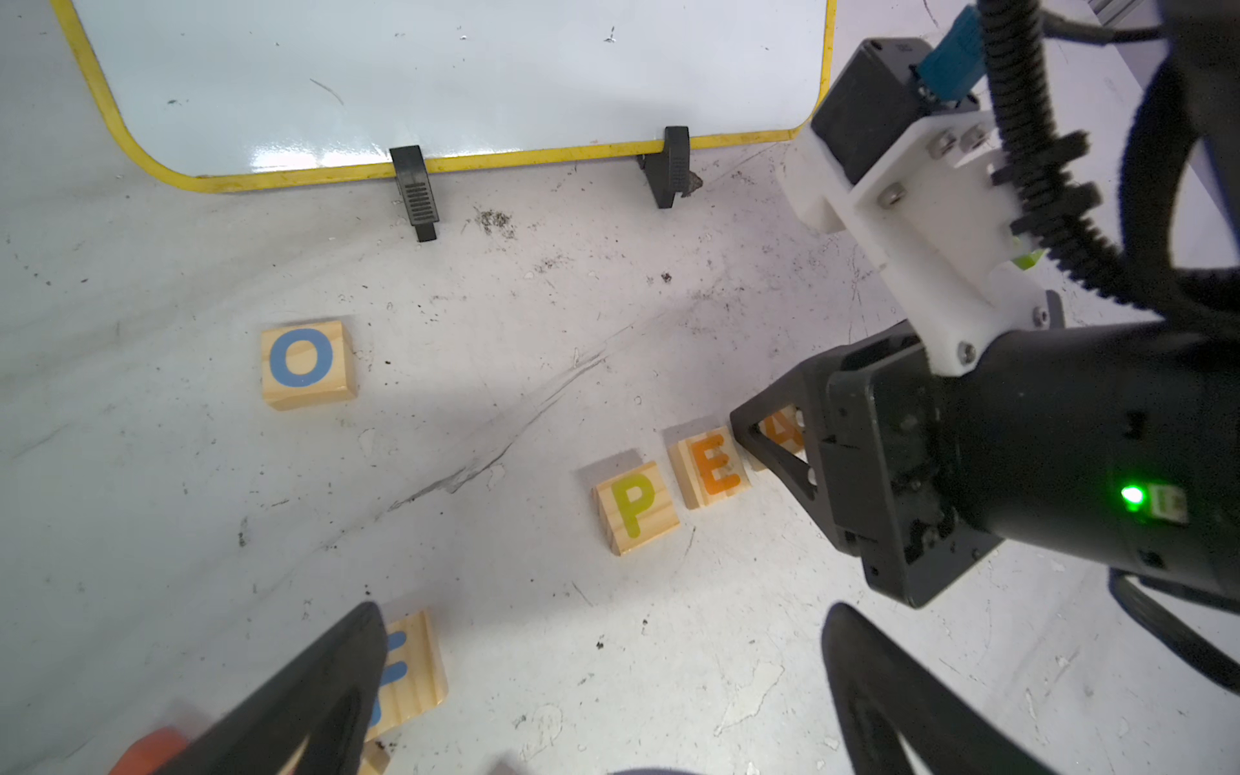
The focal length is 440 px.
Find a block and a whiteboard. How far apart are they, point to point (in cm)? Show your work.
Block: pixel (307, 353), depth ≈ 17.9 cm
Whiteboard: pixel (260, 87), depth ≈ 18.0 cm
Difference across the image ≈ 10.6 cm
Depth difference = 18.0 - 17.9 = 0.1 cm
Distance = √(difference across the image² + depth difference²) = √(10.6² + 0.1²) = 10.6 cm
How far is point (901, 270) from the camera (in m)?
0.13
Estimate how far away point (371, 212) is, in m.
0.22
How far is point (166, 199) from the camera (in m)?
0.20
